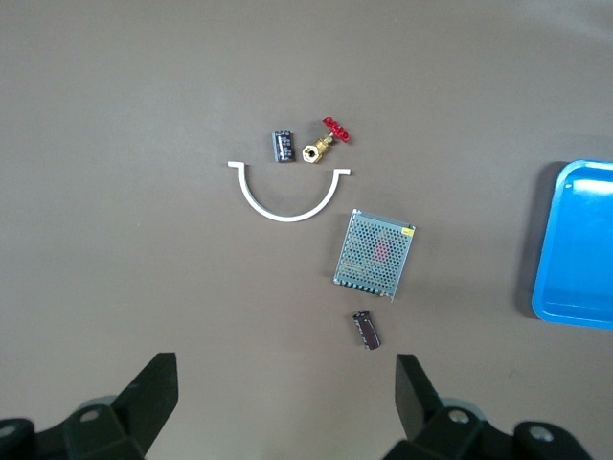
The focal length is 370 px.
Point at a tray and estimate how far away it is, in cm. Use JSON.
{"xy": [573, 287], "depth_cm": 62.0}
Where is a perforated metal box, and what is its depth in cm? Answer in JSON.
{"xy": [377, 241], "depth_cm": 60.1}
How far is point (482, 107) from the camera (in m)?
0.591
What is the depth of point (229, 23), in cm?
59.2
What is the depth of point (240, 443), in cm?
69.0
